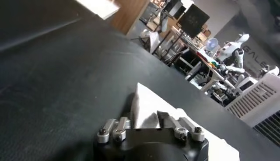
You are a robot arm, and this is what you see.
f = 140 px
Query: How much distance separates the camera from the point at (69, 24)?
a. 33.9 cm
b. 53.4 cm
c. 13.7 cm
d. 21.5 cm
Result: a.
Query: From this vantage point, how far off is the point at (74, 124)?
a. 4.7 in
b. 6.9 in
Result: b.
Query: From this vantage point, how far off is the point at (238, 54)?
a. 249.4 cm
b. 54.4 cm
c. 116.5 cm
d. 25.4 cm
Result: a.
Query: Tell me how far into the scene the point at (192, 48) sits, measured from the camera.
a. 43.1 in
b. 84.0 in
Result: b.
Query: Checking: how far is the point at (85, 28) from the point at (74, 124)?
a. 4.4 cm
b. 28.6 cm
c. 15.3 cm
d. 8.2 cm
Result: b.
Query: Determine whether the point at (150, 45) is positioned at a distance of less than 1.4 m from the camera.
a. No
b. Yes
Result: a.
